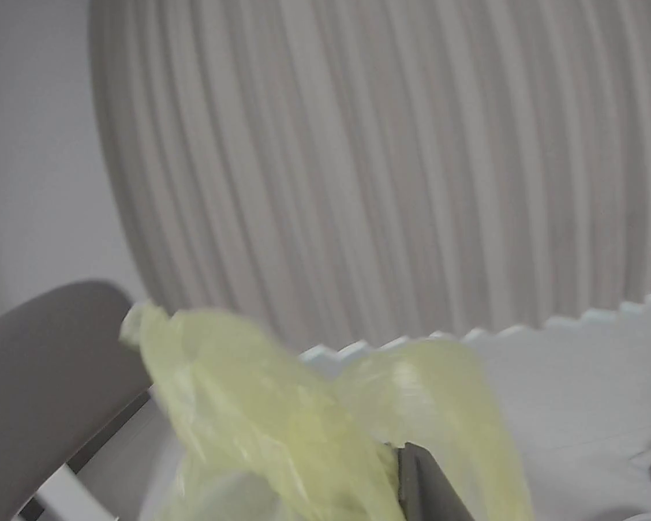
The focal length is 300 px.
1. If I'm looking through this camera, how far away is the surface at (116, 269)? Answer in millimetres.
about 1735 mm
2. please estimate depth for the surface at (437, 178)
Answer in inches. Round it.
about 45 in
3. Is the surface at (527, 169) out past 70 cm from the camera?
yes
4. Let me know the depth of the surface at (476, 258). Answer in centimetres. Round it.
about 119 cm
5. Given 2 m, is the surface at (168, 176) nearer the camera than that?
yes
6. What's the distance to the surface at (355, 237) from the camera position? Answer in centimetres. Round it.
about 135 cm
